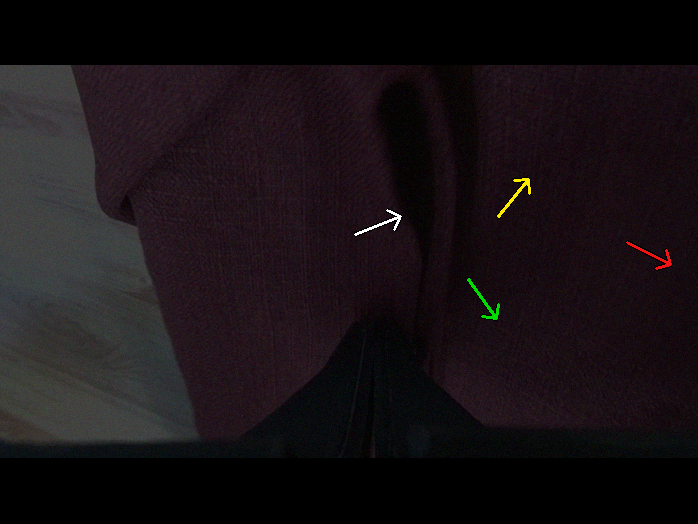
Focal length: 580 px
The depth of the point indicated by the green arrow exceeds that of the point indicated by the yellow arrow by 0.022 meters.
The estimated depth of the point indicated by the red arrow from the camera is 0.104 meters.
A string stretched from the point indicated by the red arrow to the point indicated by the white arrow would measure 0.053 meters.
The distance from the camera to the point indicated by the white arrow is 0.123 meters.
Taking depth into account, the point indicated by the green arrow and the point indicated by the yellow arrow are 0.036 meters apart.
